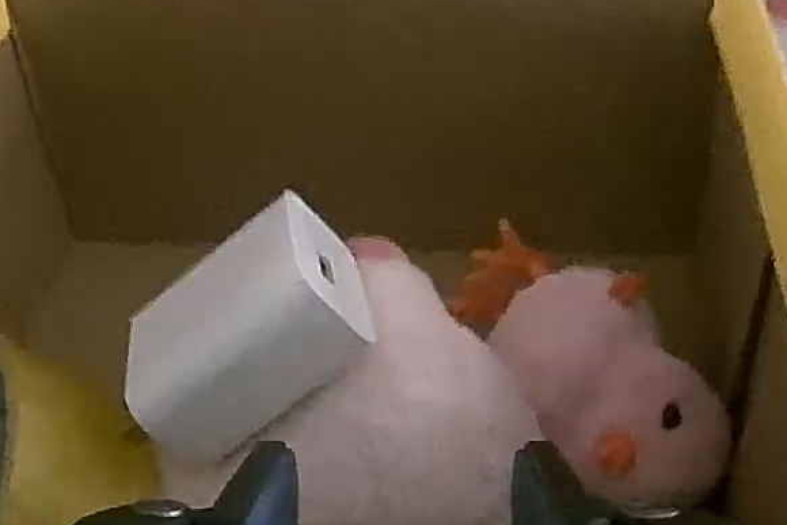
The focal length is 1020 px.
Starting from the centre of the picture, which direction leads away from the white charger, left or right?
Answer:
right
Suppose the right side of the image were blacked out. Would the white charger be hidden?
Answer:
no
